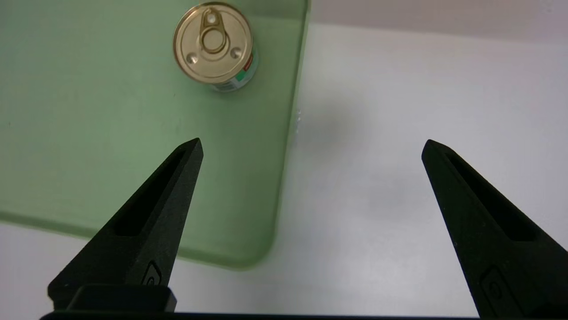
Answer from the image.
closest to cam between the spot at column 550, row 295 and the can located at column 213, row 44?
The spot at column 550, row 295.
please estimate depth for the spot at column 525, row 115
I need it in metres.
Approx. 0.237 metres.
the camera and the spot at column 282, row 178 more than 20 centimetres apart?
Yes.
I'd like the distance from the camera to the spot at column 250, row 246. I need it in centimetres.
Approx. 26.0 centimetres.
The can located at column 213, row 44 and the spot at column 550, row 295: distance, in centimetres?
Approx. 23.9 centimetres.
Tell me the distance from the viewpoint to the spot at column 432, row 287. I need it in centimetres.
Approx. 24.1 centimetres.
